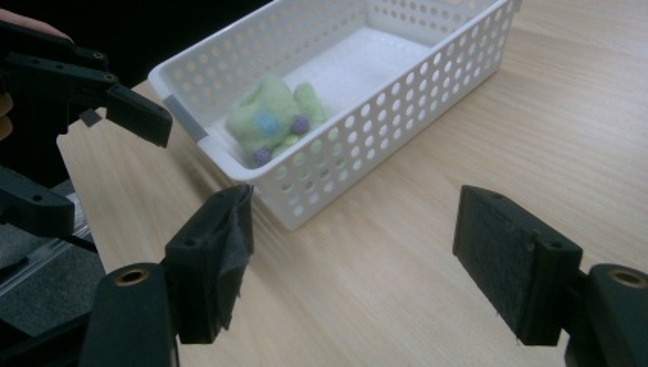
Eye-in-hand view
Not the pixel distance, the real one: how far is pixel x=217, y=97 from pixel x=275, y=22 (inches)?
I get 4.2 in.
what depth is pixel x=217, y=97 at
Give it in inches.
Somewhere near 14.8 in.
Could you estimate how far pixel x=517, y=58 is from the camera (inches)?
13.1 in.
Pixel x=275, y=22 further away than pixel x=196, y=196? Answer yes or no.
yes
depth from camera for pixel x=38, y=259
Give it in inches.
That's 47.4 in.
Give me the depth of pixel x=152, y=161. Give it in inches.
14.4 in from the camera.
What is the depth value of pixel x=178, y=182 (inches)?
13.2 in.
